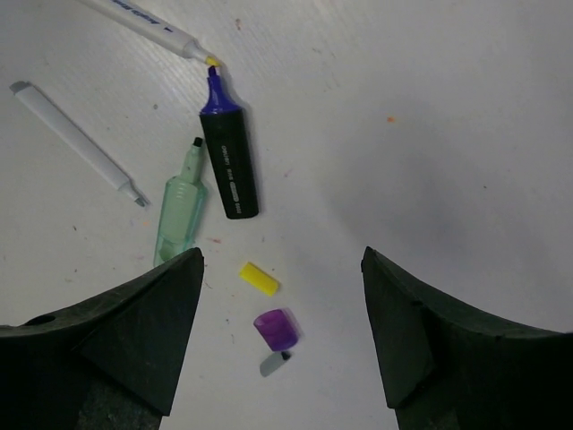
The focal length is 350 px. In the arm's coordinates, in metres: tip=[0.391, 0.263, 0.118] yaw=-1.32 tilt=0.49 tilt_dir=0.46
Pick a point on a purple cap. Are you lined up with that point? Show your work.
Purple cap: at (275, 326)
Where the gripper would land: (303, 184)
Error right in the picture ≈ -0.021 m
Error up in the picture ≈ -0.115 m
Picture right, in the arm's axes = (cos(yaw), sin(yaw)) = (cos(-1.32), sin(-1.32)) = (0.248, -0.969)
Picture up, in the arm's axes = (-sin(yaw), cos(yaw)) = (0.969, 0.248)
Move = error right * picture right + error up * picture up = -0.021 * (0.248, -0.969) + (-0.115) * (0.969, 0.248) = (-0.117, -0.008) m
Goal = tip + move = (0.391, 0.263) + (-0.117, -0.008) = (0.274, 0.255) m
Distance to move = sqrt((-0.117)^2 + (-0.008)^2) = 0.117 m
Lined up (within 0.02 m)? 0.117 >= 0.02, so no
